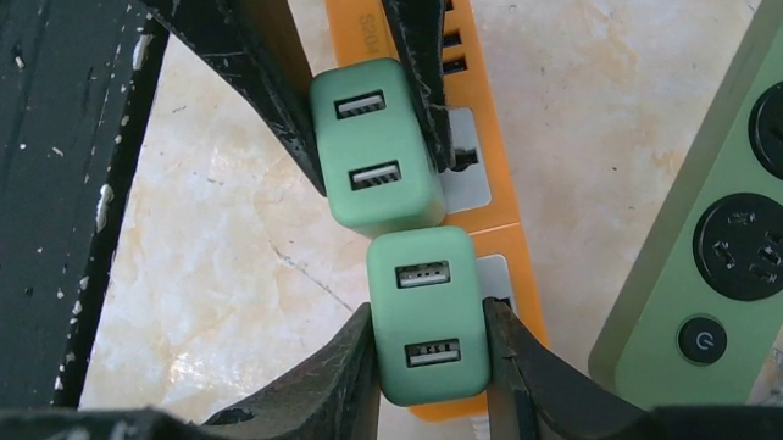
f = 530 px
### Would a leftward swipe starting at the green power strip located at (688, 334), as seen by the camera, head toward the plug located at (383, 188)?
Yes.

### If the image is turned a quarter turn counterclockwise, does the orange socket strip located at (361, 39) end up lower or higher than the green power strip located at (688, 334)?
Lower.

